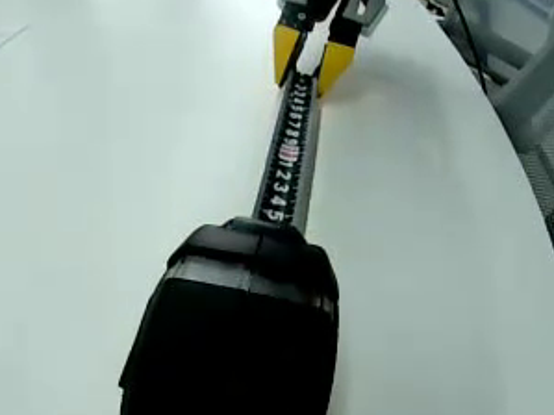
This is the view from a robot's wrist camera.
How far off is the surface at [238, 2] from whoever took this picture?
~500 mm
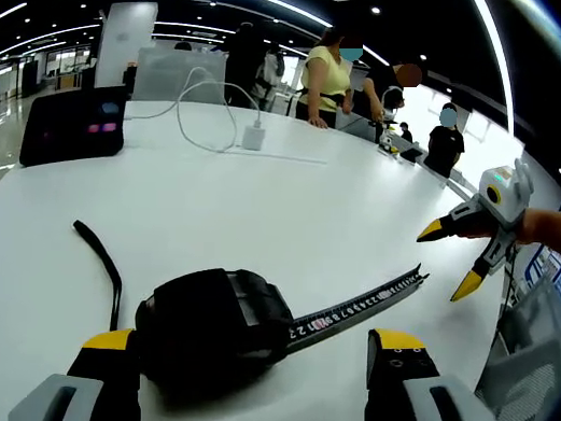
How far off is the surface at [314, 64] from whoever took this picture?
~1224 mm
